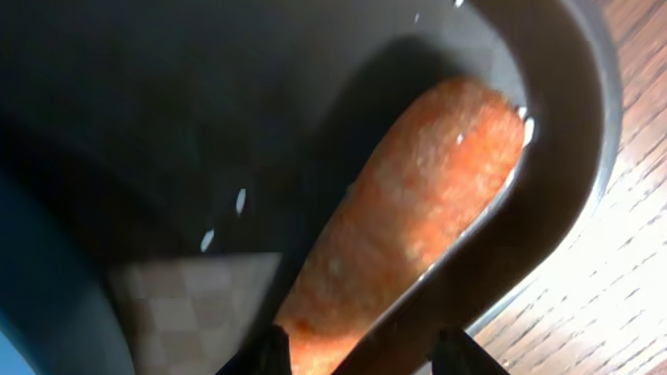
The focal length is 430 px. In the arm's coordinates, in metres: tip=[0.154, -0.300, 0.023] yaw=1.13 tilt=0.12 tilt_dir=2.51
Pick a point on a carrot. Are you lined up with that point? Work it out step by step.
Carrot: pixel (394, 234)
Spot straight below the gripper: (352, 327)
Offset right in the image ≈ 0.009 m
Offset up in the image ≈ 0.026 m
Image right, in the arm's axes = (cos(yaw), sin(yaw)) = (cos(1.13), sin(1.13)) = (0.427, 0.904)
Image up, in the arm's axes = (-sin(yaw), cos(yaw)) = (-0.904, 0.427)
Move = offset right · image right + offset up · image up = 0.009 · (0.427, 0.904) + 0.026 · (-0.904, 0.427) = (-0.020, 0.019) m
New position = tip + move = (0.154, -0.300) + (-0.020, 0.019) = (0.134, -0.281) m
Distance to move = √((-0.020)² + 0.019²) = 0.028 m
Lined up (within 0.02 m)? 0.028 ≥ 0.02, so no
